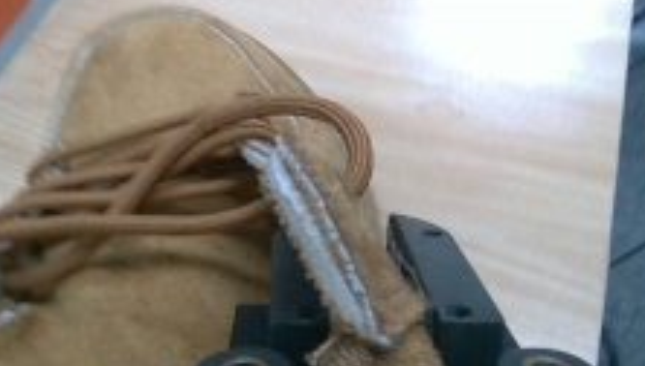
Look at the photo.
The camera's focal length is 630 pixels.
the spot at (570,300) camera depth - 9.5 inches
farther object (the spot at (318,65) | the spot at (629,167)) - the spot at (629,167)
viewer distance to the spot at (614,338) - 35.6 inches
the spot at (620,210) depth estimate - 39.7 inches
the spot at (629,146) distance from lens - 42.1 inches
the spot at (614,13) distance from viewpoint - 12.8 inches
